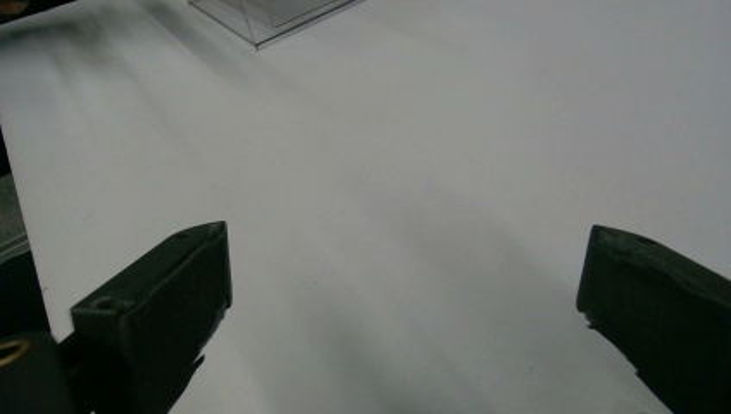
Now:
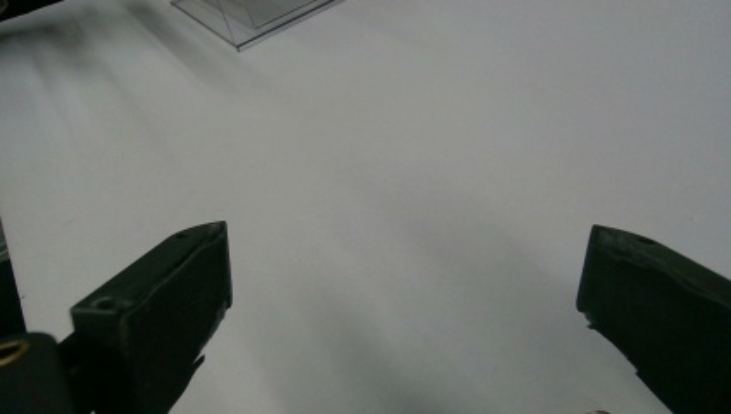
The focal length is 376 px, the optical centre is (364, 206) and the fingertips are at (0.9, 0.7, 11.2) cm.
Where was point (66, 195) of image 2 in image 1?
[86, 189]
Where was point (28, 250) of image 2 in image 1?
[49, 243]
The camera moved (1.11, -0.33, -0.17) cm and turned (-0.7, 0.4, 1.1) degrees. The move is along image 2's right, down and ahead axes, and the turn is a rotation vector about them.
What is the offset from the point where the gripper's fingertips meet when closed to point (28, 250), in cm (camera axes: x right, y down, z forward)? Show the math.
Same point in image 1: (49, 243)
Lens distortion: small
With the camera's turn undone = (49, 243) rotated by (0.7, -0.4, -1.1) degrees = (46, 245)
Shift in x = 46 − 28 = 18 px
Pixels from centre = 46 − 364 = -318 px
Depth = (focal length × move right − pixels from centre × move ahead) / shift = (376 × 1.11 − (-318) × (-0.17)) / 18 = (417.36 − 54.06) / 18 = 363.3 / 18 = 20.2 cm
Right of the camera ≈ -18.3 cm
Down from the camera ≈ 2.4 cm
From the fingertips = (right, down, depth) − fingertips = (-18.3, 2.4, 20.2) − (0.9, 0.7, 11.2) = (-19.2, 1.7, 9.0) cm
Between the fingers? no
